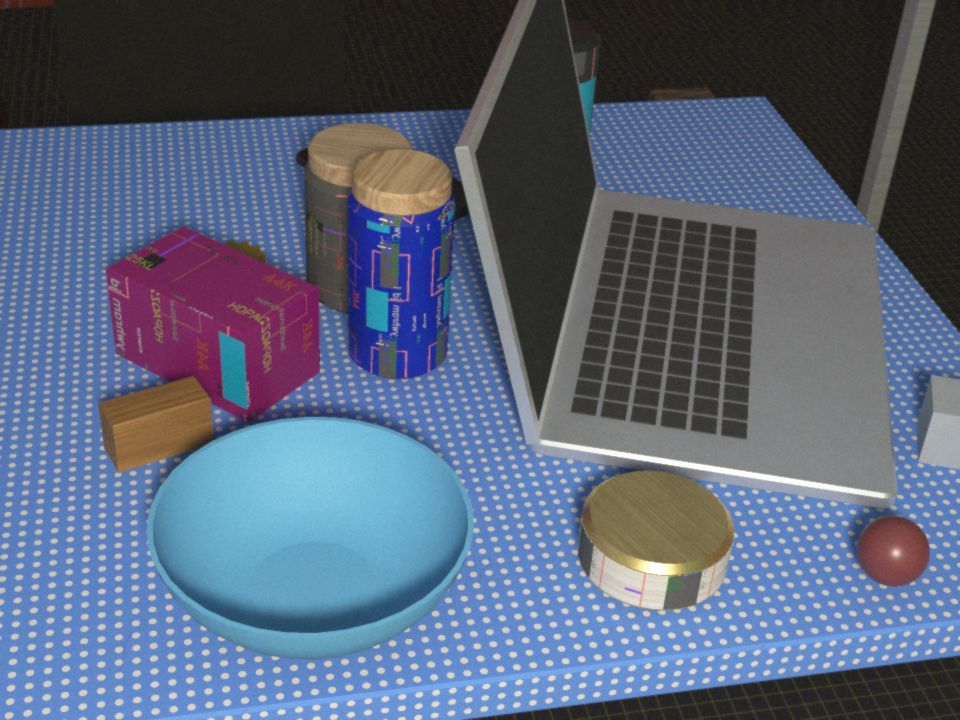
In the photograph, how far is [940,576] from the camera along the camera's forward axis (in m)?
0.813

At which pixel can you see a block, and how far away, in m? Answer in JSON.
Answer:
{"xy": [156, 423], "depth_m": 0.841}

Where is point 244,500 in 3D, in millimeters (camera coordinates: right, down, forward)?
(-133, 80, 804)

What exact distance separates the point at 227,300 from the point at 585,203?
0.317 meters

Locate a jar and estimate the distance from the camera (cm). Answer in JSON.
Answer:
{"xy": [399, 263], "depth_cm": 87.8}

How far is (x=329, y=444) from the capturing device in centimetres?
81.8

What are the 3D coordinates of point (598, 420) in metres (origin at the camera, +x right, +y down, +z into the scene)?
(0.075, 0.038, 0.894)

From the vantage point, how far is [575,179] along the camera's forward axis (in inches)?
41.16

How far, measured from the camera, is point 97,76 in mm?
1858

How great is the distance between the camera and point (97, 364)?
93.3 centimetres

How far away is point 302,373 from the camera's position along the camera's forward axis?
921 millimetres

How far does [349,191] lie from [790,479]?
338 mm

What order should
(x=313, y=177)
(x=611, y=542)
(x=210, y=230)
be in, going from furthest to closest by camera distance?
(x=210, y=230), (x=313, y=177), (x=611, y=542)

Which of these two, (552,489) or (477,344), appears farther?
(477,344)

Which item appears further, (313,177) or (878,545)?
(313,177)

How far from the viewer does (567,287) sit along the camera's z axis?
3.246ft

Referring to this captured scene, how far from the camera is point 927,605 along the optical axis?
0.794 m

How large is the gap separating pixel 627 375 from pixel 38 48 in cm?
288.2

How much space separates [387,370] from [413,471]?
0.136 m
